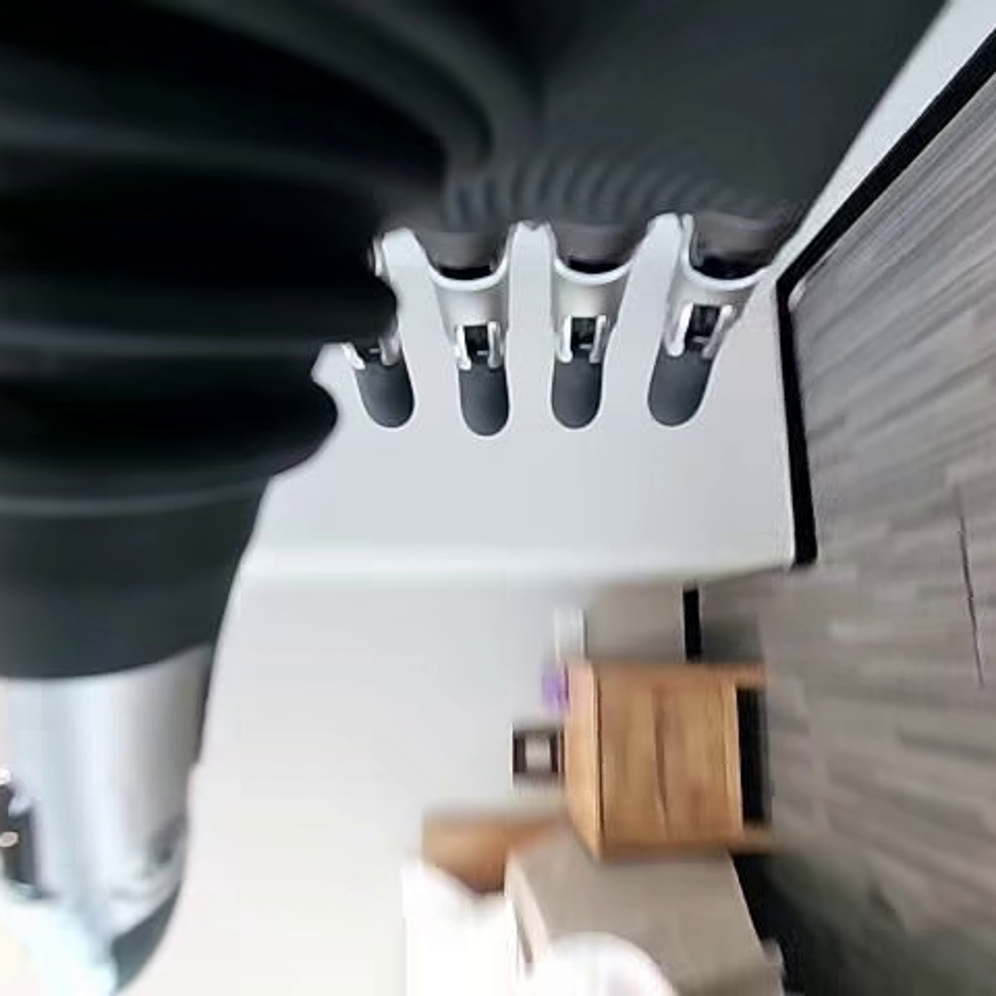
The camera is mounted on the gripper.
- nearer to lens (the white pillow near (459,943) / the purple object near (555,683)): the white pillow
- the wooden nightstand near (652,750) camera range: 141.2 cm
